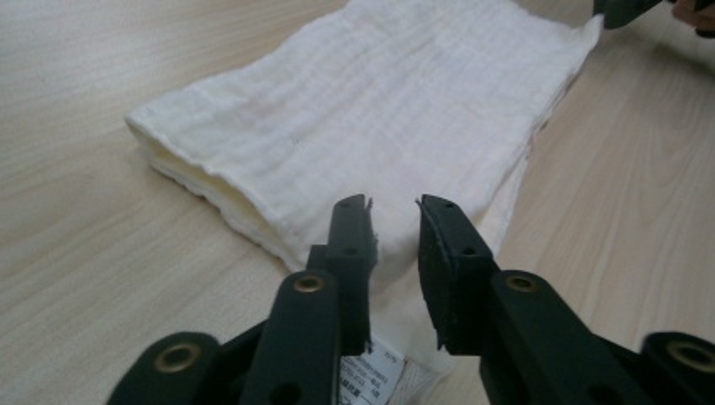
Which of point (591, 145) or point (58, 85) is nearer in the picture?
point (58, 85)

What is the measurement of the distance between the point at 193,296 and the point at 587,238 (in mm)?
171

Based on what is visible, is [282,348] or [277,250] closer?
[282,348]

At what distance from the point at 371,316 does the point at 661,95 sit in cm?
30.5

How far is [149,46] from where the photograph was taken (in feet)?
0.574

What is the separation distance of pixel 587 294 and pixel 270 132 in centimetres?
14.8

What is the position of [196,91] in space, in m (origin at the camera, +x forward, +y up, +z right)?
(0.143, 0.043, -0.063)

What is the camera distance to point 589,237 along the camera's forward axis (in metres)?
0.172

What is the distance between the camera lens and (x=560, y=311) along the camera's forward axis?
61mm

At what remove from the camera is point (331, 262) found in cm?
7.4

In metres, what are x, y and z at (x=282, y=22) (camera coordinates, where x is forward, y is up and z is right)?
(0.213, 0.105, -0.043)

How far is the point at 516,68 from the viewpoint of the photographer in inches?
9.28

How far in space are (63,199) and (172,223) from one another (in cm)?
3.6

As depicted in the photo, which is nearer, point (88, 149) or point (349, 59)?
point (88, 149)

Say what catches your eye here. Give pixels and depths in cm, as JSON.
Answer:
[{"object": "small sewn label", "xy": [371, 375], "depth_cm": 10.3}, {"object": "cloth", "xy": [380, 102], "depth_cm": 18.1}]

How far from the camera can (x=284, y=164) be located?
5.32 inches

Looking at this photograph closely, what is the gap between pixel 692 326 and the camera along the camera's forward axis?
155mm

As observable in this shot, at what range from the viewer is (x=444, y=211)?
9.1cm
